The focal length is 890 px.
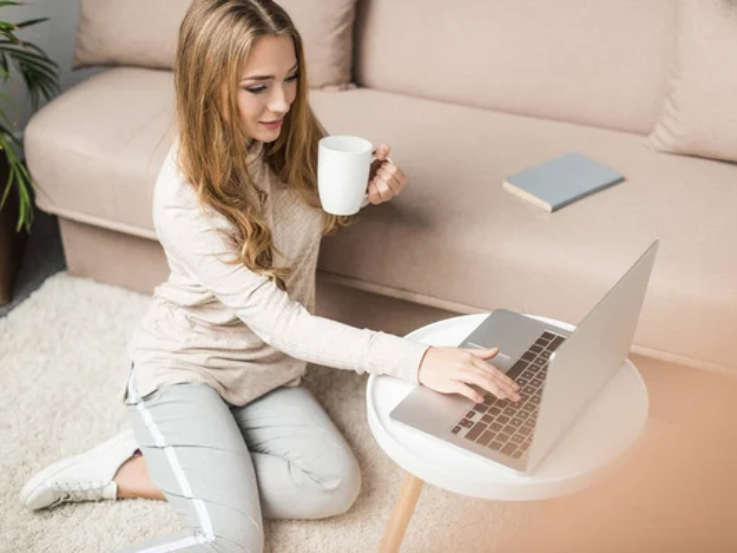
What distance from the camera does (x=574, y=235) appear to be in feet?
5.52

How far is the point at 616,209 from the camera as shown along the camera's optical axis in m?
1.76

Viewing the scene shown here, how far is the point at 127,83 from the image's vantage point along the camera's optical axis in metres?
2.20

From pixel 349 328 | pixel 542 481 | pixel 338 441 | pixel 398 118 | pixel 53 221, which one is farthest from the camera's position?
pixel 53 221

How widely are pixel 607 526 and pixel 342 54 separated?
1.56m

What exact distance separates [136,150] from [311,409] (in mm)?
713

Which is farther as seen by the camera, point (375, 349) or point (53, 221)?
point (53, 221)

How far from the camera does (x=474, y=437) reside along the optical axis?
1.18 metres

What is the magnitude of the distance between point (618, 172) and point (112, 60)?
130cm

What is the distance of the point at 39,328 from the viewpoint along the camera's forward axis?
2.03 metres

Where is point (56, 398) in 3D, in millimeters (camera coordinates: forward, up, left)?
(1837, -255, 652)

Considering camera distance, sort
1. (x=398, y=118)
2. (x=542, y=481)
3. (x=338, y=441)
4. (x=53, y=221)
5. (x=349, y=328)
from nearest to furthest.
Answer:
(x=542, y=481)
(x=349, y=328)
(x=338, y=441)
(x=398, y=118)
(x=53, y=221)

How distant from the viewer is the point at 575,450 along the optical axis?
117cm

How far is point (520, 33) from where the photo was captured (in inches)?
81.4

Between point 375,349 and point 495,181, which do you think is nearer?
point 375,349

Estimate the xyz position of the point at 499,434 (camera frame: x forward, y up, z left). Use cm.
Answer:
(118, -21, -17)

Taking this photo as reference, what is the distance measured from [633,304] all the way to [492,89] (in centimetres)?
102

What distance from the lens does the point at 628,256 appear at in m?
1.64

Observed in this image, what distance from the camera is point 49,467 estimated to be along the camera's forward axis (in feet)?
5.22

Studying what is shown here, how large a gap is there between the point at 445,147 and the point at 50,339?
99 cm

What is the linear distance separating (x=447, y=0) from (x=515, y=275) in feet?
2.58

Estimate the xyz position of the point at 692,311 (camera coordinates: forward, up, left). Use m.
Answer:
(1.59, -0.06, -0.58)

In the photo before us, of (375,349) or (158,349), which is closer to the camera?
(375,349)
